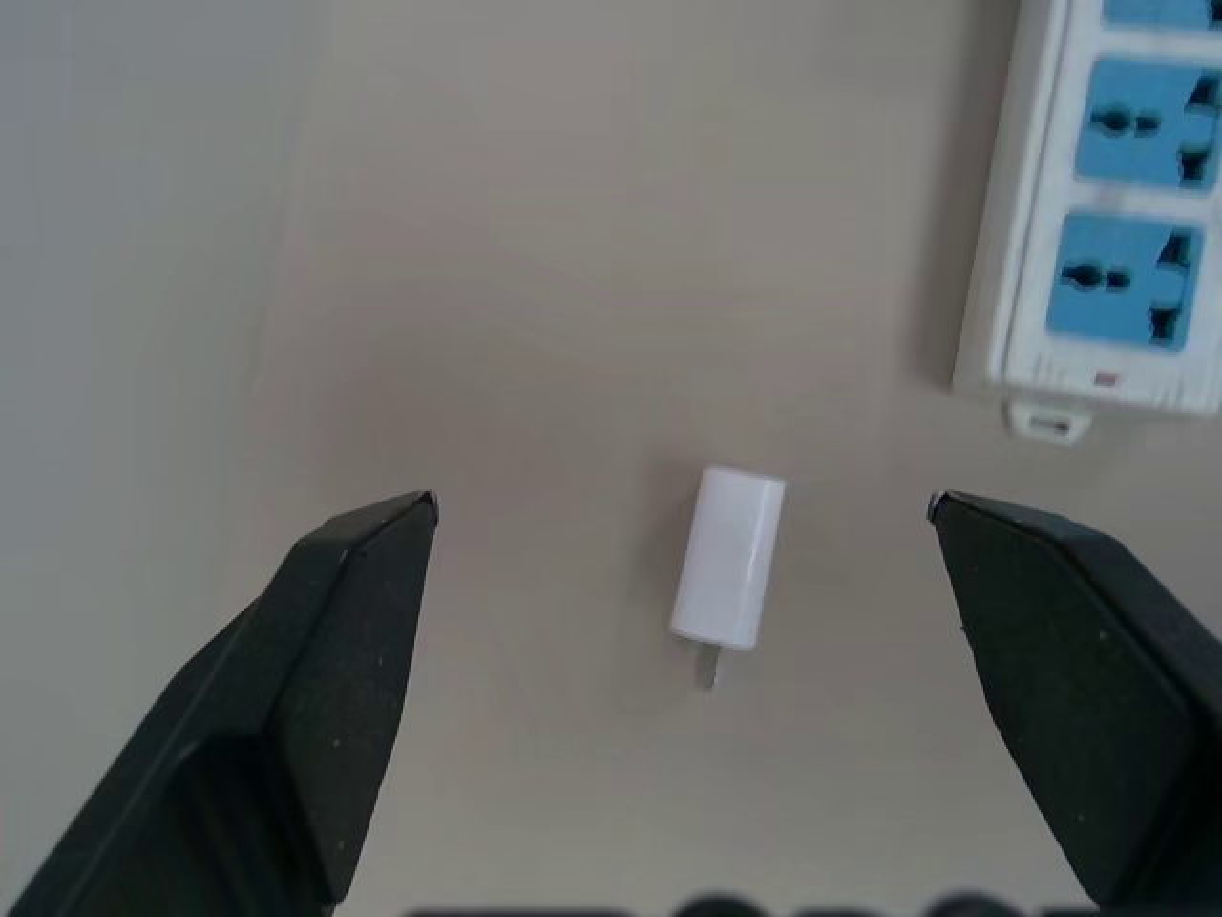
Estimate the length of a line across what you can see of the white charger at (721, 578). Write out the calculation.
True span ≈ 2.2 cm
Edges: (683, 571), (765, 588)
Span in pixels = √((765 − 683)² + (588 − 571)²) = 84 px
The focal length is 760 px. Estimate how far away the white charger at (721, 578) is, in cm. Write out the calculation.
Distance = focal length × true span ÷ span in pixels = 760 × 2.2 ÷ 84 = 19.9 cm
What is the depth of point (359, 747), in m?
0.074
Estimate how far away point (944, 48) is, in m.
0.221
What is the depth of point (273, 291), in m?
0.260
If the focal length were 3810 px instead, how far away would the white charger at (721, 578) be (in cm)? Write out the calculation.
Distance = focal length × true span ÷ span in pixels = 3810 × 2.2 ÷ 84 = 99.8 cm
